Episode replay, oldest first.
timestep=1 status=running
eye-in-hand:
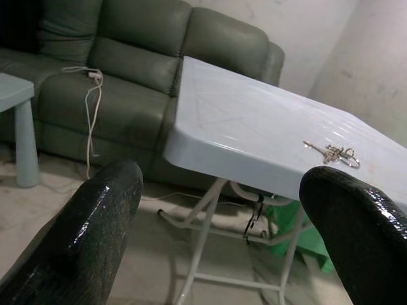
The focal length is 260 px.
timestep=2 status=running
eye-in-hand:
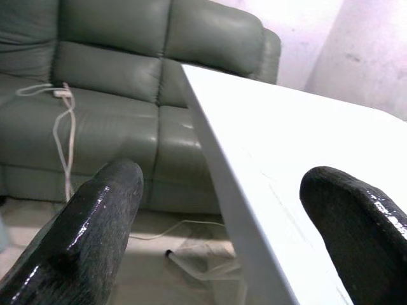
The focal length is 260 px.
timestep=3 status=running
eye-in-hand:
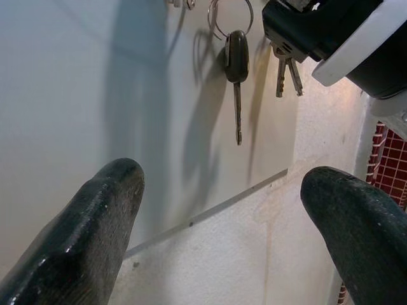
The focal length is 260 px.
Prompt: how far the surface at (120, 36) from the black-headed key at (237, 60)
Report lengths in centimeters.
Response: 7.9 cm

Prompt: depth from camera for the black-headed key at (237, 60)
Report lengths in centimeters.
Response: 18.0 cm

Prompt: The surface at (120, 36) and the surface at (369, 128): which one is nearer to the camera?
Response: The surface at (120, 36)

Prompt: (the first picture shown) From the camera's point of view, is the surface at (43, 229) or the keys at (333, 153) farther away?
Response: The keys at (333, 153)

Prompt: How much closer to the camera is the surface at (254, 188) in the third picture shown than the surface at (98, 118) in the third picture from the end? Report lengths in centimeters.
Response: 74.6 cm

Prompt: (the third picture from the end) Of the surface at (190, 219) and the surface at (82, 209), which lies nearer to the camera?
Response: The surface at (82, 209)

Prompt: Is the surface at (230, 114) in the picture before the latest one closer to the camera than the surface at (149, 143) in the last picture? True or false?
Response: False

